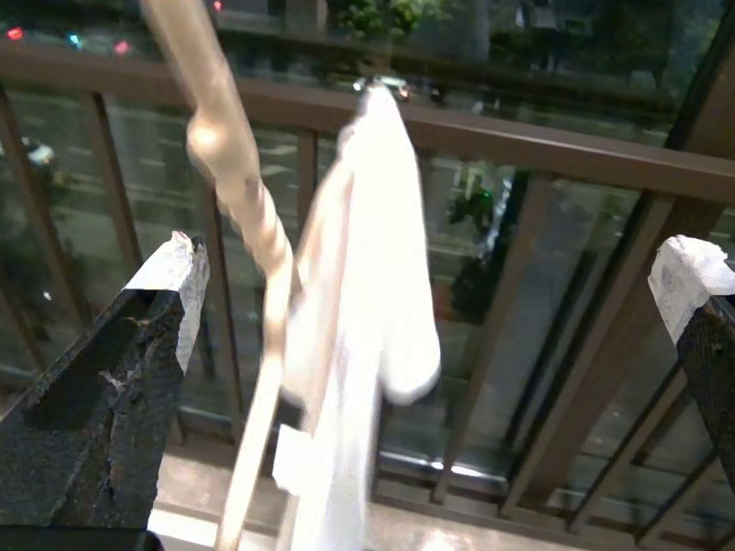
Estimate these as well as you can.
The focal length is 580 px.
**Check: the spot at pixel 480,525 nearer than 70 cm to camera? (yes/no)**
No

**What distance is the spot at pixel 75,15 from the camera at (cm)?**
Approx. 65.8 cm

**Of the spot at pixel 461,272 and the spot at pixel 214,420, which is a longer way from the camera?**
The spot at pixel 214,420

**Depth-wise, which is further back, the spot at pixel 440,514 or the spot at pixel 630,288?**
The spot at pixel 440,514

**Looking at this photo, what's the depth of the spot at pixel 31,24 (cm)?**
Approx. 67.5 cm

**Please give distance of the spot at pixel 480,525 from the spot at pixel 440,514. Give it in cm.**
Approx. 7.8 cm

